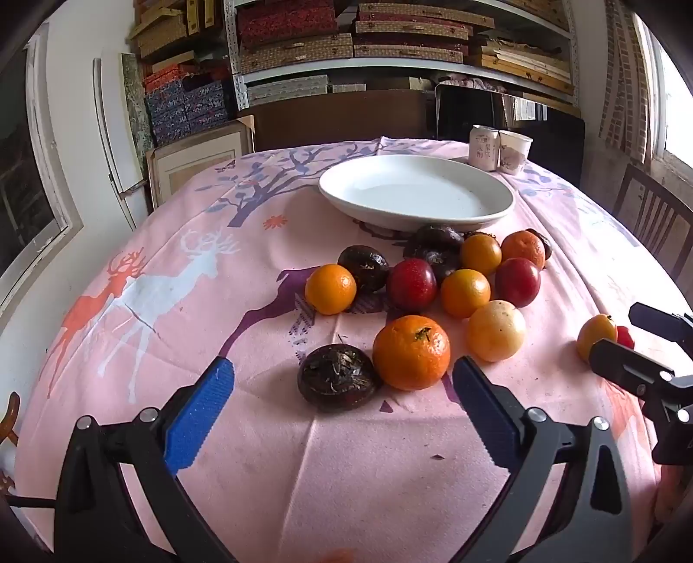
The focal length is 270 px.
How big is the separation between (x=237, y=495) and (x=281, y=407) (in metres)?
0.063

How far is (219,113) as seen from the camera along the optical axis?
107.4 cm

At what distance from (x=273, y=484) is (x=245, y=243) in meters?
0.252

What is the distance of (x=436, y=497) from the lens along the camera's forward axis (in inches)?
3.77

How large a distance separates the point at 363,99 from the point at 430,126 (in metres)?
0.336

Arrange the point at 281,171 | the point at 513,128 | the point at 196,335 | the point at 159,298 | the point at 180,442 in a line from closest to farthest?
the point at 180,442 → the point at 196,335 → the point at 159,298 → the point at 281,171 → the point at 513,128

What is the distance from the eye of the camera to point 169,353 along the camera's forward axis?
18.2 centimetres

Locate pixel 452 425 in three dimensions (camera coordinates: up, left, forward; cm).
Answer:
(-8.0, -6.2, 12.7)

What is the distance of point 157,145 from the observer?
3.706 ft

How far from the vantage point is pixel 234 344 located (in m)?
0.187

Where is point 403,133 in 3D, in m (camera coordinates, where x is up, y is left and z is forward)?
(0.716, -0.285, 1.091)

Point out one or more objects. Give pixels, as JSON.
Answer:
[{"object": "small red fruit", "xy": [624, 336]}]

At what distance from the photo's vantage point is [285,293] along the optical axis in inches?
8.82

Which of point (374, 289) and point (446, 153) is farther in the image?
point (446, 153)

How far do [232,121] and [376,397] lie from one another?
1346mm

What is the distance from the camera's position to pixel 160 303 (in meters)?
0.224

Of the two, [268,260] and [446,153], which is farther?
[446,153]

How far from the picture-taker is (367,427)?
134 millimetres
